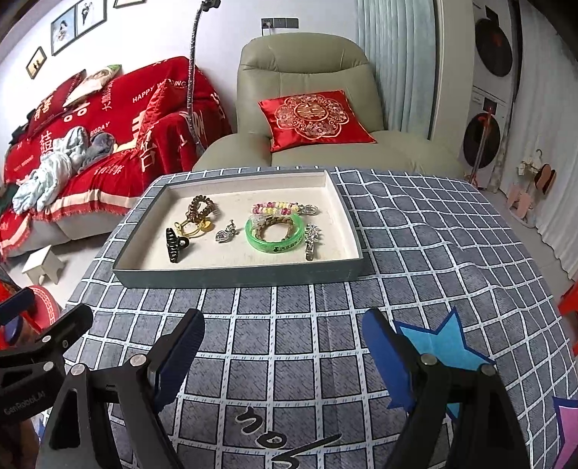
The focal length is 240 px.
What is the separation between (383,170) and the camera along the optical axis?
458 mm

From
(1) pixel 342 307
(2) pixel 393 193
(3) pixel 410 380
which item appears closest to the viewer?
(3) pixel 410 380

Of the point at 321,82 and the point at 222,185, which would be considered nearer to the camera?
the point at 222,185

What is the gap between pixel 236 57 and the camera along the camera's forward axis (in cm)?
123.5

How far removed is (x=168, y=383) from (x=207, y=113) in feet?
4.517

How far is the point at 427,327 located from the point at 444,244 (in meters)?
0.136

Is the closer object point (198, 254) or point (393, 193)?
point (198, 254)

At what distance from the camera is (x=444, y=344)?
0.177 metres

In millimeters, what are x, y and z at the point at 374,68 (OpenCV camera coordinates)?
(519, -1006, 1081)

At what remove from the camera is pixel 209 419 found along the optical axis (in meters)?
0.137

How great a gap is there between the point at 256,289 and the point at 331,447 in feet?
0.569

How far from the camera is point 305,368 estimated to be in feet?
0.578

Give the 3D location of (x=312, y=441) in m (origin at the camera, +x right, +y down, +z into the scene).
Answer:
(0.019, 0.156, 0.125)

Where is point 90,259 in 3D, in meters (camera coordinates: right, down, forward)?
(-1.224, 0.129, 1.055)

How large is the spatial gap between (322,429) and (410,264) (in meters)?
0.212

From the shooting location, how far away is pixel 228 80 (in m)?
1.319

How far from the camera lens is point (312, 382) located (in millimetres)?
165

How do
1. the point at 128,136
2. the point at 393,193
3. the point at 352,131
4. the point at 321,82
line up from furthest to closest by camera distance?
the point at 128,136 > the point at 321,82 > the point at 352,131 > the point at 393,193

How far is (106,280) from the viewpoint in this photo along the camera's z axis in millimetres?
255

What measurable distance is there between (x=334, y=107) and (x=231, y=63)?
92.3cm

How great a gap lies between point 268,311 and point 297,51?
1.295 metres

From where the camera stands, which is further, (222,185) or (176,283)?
(222,185)

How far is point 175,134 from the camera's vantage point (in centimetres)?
76.5
